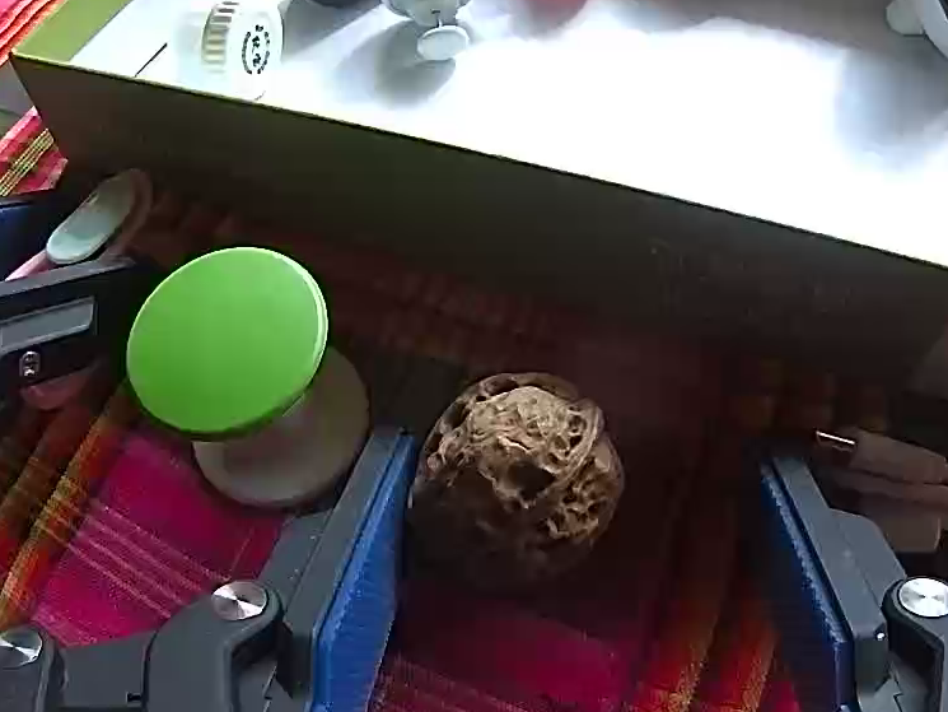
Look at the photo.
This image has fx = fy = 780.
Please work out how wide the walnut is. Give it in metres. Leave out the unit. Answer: 0.029
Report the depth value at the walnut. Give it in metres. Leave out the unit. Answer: 0.102
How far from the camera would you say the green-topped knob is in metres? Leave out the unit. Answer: 0.108
